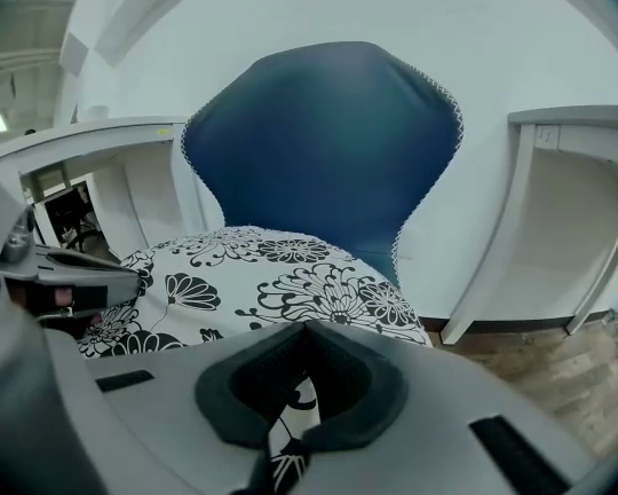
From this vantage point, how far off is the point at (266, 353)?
Estimated at 0.072 m.

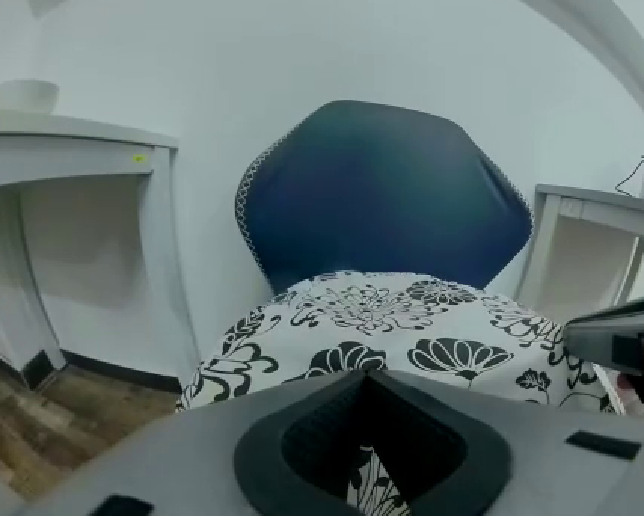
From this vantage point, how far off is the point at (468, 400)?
Estimated at 0.064 m.

